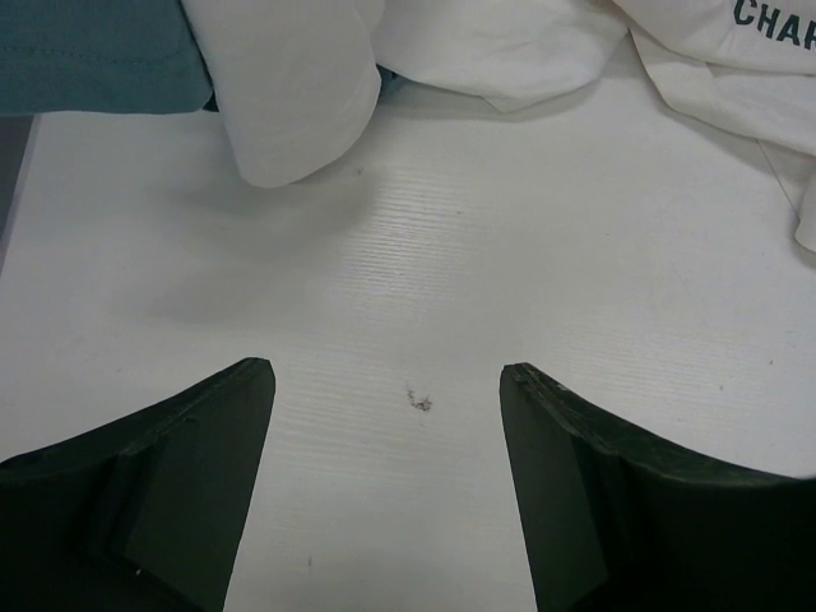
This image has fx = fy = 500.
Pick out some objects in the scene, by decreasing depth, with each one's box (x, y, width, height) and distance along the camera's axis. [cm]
1. white cloth: [616, 0, 200, 250], 35.4 cm
2. white cloth: [374, 0, 253, 112], 32.4 cm
3. white cloth: [182, 0, 202, 187], 22.0 cm
4. teal cloth: [0, 0, 212, 115], 17.1 cm

